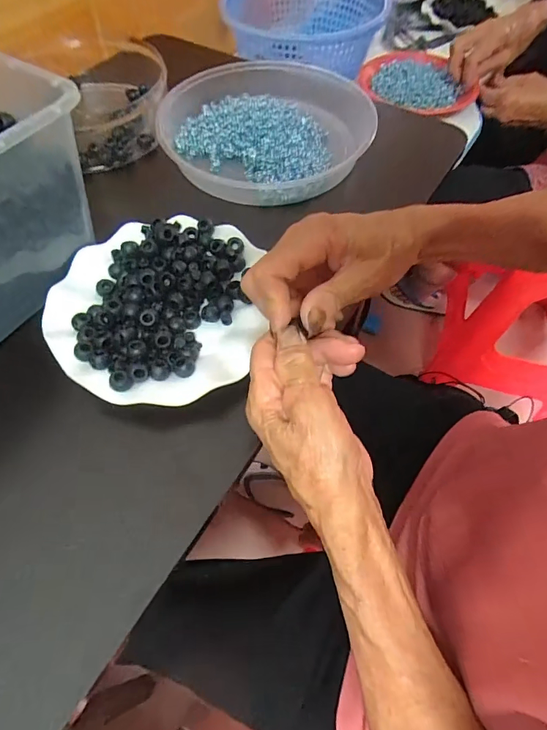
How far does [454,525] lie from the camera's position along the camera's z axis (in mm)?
312

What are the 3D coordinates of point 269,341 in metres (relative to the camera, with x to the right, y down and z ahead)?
(-0.003, -0.015, 0.269)

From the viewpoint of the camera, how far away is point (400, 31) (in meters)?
0.784

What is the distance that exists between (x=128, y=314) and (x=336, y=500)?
210 millimetres

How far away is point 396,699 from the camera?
0.226 meters

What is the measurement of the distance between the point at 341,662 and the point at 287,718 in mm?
90

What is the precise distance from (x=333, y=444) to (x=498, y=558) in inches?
4.73

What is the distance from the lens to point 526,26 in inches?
24.47

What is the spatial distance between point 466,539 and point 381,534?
0.288 feet

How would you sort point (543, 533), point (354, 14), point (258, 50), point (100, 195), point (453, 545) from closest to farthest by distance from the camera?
point (543, 533)
point (453, 545)
point (100, 195)
point (258, 50)
point (354, 14)

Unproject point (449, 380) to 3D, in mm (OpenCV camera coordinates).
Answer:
(432, 37, 1044)

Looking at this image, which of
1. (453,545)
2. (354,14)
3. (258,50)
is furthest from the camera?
(354,14)

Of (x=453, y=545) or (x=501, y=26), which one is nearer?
(x=453, y=545)

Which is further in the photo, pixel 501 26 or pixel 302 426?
pixel 501 26

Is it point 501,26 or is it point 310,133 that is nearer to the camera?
point 310,133

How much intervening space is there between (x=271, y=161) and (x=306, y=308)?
26.1 centimetres

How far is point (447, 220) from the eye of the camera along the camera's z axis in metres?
0.296

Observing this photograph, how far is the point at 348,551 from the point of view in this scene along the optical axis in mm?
229

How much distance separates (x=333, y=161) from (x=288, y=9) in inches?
18.73

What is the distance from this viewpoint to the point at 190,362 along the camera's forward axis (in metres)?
0.309

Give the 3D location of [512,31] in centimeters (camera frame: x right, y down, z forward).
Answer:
(34.9, -48.7, 62.0)

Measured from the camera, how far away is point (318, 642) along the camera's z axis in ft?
1.216

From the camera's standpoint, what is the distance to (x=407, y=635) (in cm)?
23.6
